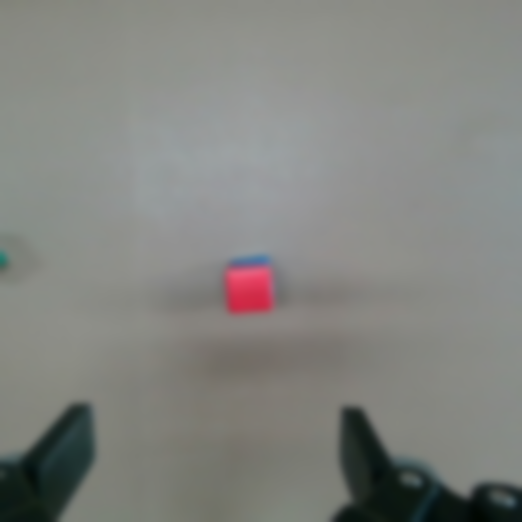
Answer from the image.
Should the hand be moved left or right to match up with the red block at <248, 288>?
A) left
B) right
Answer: B)
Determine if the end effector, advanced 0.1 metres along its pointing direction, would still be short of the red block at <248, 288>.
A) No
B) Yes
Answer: B)
